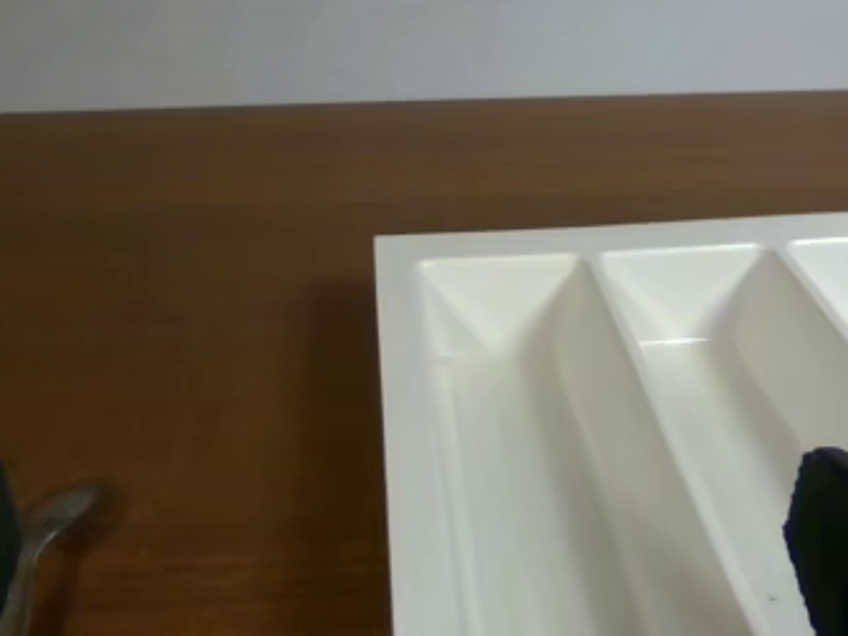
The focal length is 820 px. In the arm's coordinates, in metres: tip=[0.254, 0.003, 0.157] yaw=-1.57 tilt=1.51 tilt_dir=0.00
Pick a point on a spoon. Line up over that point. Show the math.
Spoon: pixel (56, 516)
Spot straight below the gripper: below the image
Gap right in the image: about -0.128 m
Gap up in the image: about 0.131 m
Image right, in the arm's axes = (cos(yaw), sin(yaw)) = (cos(-1.57), sin(-1.57)) = (0.001, -1.000)
Image up, in the arm's axes = (-sin(yaw), cos(yaw)) = (1.000, 0.001)
Move = gap right * image right + gap up * image up = -0.128 * (0.001, -1.000) + 0.131 * (1.000, 0.001) = (0.131, 0.128) m
New position = tip + move = (0.254, 0.003) + (0.131, 0.128) = (0.385, 0.131) m
Length of the move = sqrt(0.131^2 + 0.128^2) = 0.183 m
Lined up already (within 0.02 m)? 0.183 >= 0.02, so no
